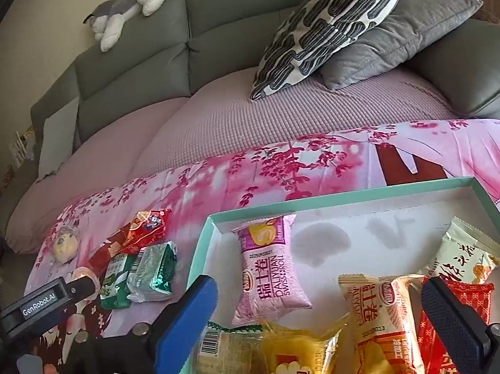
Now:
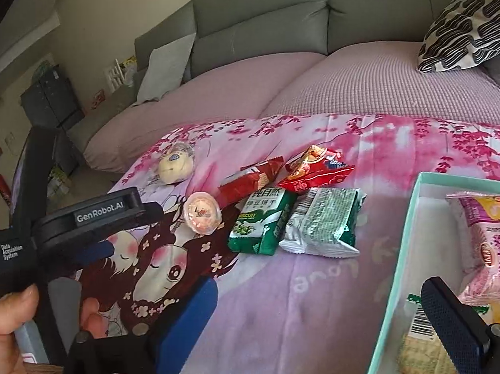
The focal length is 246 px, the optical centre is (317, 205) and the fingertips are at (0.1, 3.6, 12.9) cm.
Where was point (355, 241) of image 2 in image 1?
[171, 285]
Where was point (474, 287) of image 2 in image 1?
[242, 310]
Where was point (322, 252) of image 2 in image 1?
[153, 298]
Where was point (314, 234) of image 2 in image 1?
[140, 286]
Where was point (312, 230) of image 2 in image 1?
[139, 284]
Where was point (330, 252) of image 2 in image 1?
[156, 297]
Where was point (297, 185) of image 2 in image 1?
[131, 248]
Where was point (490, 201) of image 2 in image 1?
[261, 227]
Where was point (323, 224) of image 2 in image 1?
[144, 278]
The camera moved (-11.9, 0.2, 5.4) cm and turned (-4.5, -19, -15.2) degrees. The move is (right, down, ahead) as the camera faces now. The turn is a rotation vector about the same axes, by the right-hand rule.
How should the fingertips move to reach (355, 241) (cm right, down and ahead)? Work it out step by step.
Same point in image 1: (171, 285)
Lens distortion: too large to triangulate
Estimated depth ≈ 19.9 cm
Right of the camera = (x − centre x) × depth / focal length = (355 − 317) × 19.9 / 246 = 3.1 cm
Down from the camera = (y − centre y) × depth / focal length = (241 − 205) × 19.9 / 246 = 2.9 cm
From the fingertips = (right, down, depth) − fingertips = (3.1, 2.9, 19.9) − (0.1, 3.6, 12.9) = (3.0, -0.7, 7.0) cm
Would closing now pinch that exact spot? no
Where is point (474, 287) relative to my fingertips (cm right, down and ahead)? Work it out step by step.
Same point in image 1: (242, 310)
Lens distortion: too large to triangulate
Estimated depth ≈ 13.0 cm
Right of the camera ≈ 10.3 cm
Down from the camera ≈ 5.4 cm
From the fingertips = (right, down, depth) − fingertips = (10.3, 5.4, 13.0) − (0.1, 3.6, 12.9) = (10.2, 1.8, 0.1) cm
Would closing now pinch that exact spot? no
